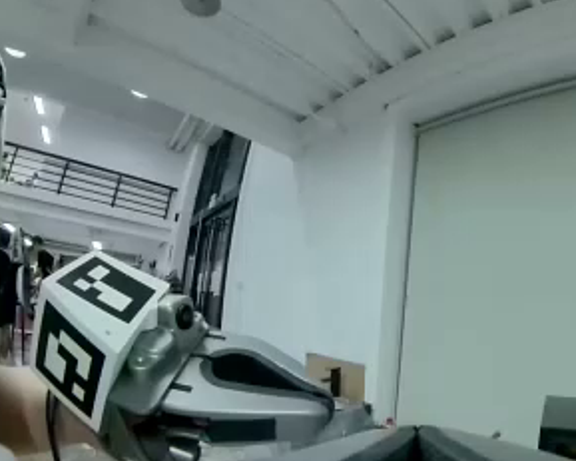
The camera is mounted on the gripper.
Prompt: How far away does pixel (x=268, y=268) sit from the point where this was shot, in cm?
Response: Roughly 288.7 cm.

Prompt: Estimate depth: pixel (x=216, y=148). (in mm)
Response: Pixel (x=216, y=148) sits about 7424 mm away.

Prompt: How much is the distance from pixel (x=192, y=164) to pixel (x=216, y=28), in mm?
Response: Just about 5864 mm.

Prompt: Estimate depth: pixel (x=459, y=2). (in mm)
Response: That's 1377 mm.

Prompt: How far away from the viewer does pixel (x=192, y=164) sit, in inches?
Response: It's roughly 303.7 in from the lens.

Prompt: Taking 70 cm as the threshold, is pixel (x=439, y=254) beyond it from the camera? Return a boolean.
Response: true

